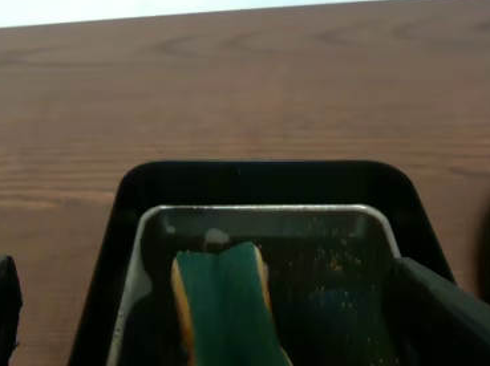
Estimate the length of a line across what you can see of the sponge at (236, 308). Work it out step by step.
Actual span ≈ 4.9 cm
Opposite edges: (178, 319), (269, 302)
Apparent span = √((269 - 178)² + (319 - 302)²) = 93 px
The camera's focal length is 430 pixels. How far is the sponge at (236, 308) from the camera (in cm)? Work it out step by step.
Distance = focal length × actual span / apparent span = 430 × 4.9 / 93 = 22.7 cm
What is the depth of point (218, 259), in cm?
24.5
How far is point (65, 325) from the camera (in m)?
0.251
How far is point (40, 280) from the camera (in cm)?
27.6
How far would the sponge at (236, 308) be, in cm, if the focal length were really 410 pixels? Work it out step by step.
Distance = focal length × actual span / apparent span = 410 × 4.9 / 93 = 21.6 cm
